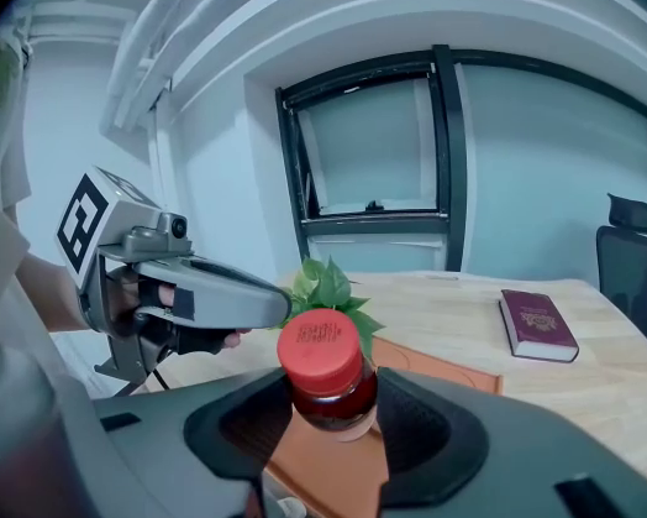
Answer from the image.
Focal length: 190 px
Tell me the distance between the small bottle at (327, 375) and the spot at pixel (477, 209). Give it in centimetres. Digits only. 112.5
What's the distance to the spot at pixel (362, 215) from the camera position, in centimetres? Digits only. 110.7
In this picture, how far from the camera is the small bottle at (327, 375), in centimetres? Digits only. 5.7
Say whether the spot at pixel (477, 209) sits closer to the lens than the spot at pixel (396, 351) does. No.
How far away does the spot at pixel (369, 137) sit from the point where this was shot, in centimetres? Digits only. 100.5
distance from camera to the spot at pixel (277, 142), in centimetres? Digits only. 103.3
